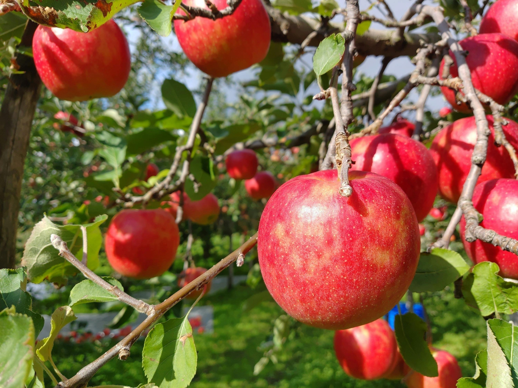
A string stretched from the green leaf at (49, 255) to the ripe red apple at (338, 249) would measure 212 mm.
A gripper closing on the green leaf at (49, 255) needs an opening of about 45 mm.
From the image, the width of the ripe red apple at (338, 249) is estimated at 80 mm.
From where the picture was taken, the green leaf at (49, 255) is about 320 mm away.
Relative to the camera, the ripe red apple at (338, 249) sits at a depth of 220 mm.
